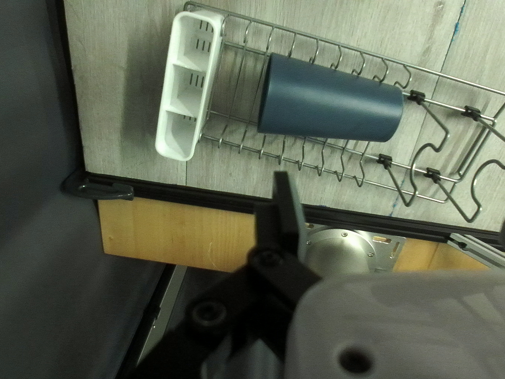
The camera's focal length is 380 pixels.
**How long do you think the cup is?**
The longest visible dimension of the cup is 15.3 centimeters.

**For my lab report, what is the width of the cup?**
For the cup, the width is 7.3 centimeters.

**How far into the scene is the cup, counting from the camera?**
The cup has a depth from the camera of 39.8 centimeters.

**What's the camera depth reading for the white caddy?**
In this image, the depth of the white caddy is roughly 39.6 centimeters.

